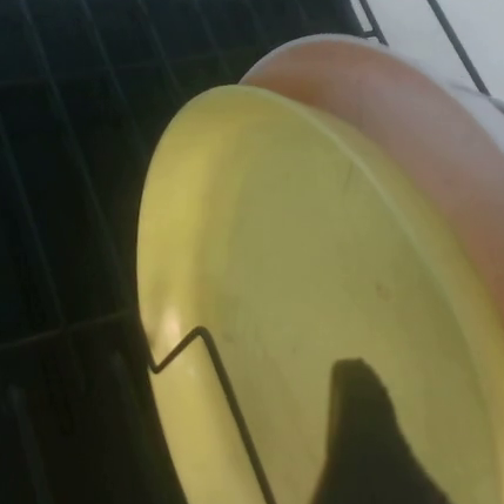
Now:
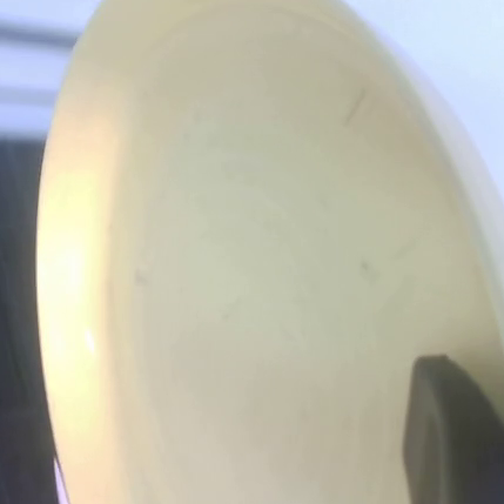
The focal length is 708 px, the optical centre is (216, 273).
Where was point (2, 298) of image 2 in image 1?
[131, 157]
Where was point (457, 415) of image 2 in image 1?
on the gripper
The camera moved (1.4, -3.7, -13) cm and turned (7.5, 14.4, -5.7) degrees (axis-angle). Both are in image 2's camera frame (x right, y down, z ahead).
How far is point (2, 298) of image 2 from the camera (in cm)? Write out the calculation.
Same point in image 1: (131, 157)
Lens distortion: small
Without the rotation = (131, 157) rotated by (-7.5, -14.4, 5.7) degrees = (-48, 229)
Shift in y = 229 - 298 = -69 px
Pixels from centre = 229 - 273 = -44 px
Depth = (focal length * move down - pixels from centre * move ahead) / shift = (708 * (-3.7) - (-44) * (-13)) / (-69) = (-2619.6 - 572) / (-69) = -3191.6 / (-69) = 46.3 cm
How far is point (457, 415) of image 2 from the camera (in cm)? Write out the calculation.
Same point in image 1: it moves with the camera, so can't triangulate
Depth ~ 9.2 cm
